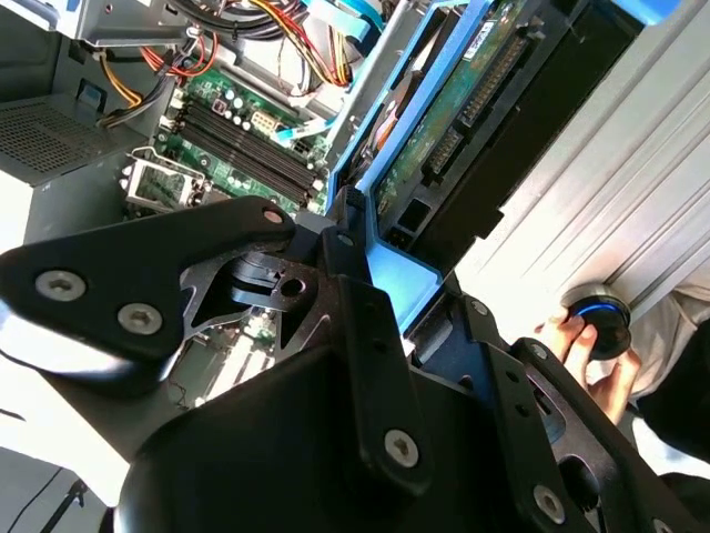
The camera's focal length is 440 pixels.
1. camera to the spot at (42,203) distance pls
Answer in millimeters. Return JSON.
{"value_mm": 308}
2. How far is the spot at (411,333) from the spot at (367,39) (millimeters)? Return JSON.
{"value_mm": 136}
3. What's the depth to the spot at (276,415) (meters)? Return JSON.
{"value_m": 0.068}
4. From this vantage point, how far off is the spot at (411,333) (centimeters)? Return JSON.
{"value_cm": 13.8}
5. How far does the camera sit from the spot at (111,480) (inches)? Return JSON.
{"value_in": 2.5}
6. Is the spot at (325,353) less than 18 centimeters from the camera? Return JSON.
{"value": true}
